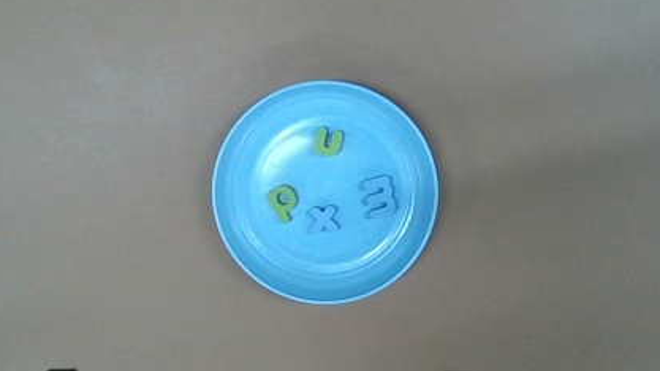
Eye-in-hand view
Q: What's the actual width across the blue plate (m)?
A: 0.200 m.
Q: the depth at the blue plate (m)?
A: 0.562 m.
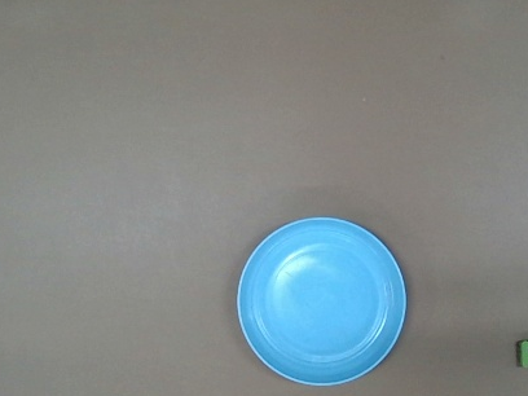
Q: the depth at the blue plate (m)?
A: 0.614 m.
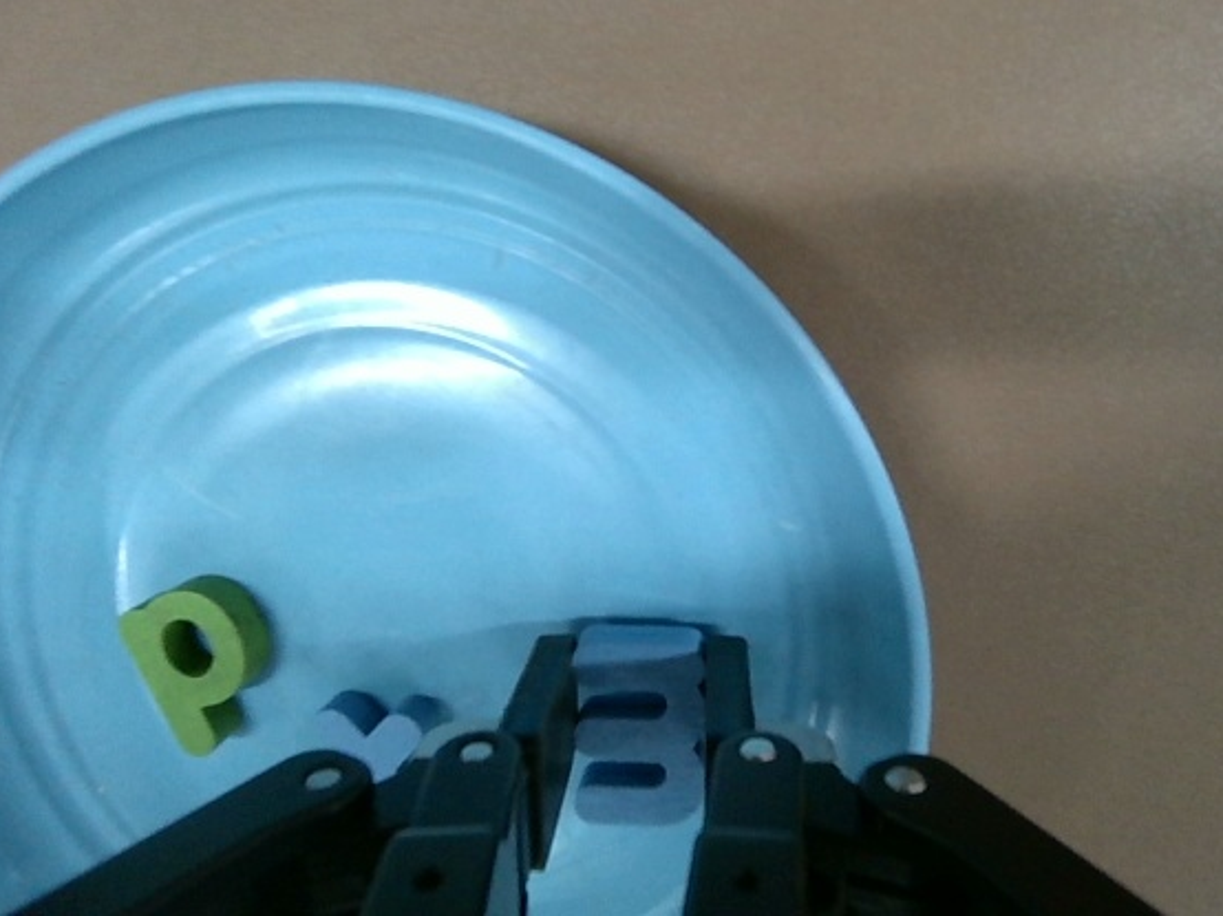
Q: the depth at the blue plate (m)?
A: 0.160 m.
